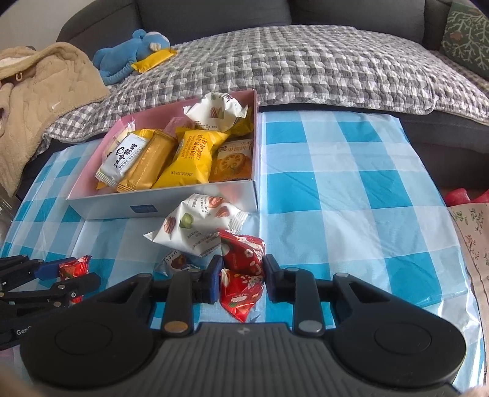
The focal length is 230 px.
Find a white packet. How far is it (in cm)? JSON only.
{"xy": [189, 229], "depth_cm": 17.3}
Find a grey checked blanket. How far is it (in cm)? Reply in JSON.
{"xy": [332, 65], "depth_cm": 31.6}
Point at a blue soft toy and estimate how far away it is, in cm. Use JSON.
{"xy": [112, 62], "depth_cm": 54.4}
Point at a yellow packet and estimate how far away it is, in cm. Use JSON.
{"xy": [152, 61], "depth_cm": 49.8}
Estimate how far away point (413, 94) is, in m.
0.288
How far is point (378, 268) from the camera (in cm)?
17.2
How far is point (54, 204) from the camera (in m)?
0.318
